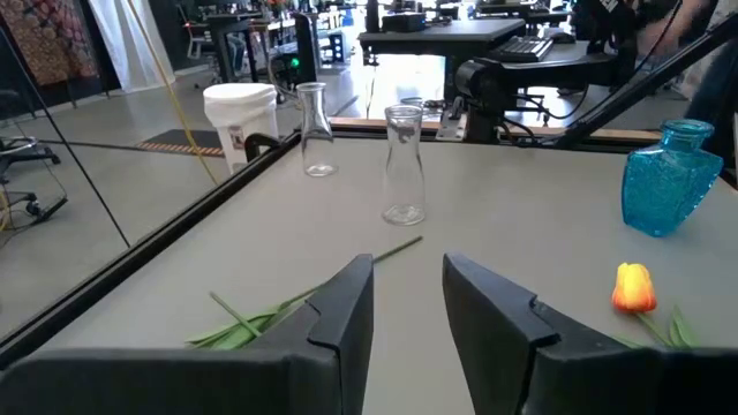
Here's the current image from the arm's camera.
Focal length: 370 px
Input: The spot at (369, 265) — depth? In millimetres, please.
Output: 97 millimetres.
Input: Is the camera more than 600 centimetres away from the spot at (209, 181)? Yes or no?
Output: No.
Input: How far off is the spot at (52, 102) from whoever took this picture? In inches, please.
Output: 169.8 inches.
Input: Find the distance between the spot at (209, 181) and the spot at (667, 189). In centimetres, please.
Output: 266.7 centimetres.
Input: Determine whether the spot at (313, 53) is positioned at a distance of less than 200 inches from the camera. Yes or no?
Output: Yes.
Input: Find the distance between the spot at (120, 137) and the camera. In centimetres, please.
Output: 352.7 centimetres.
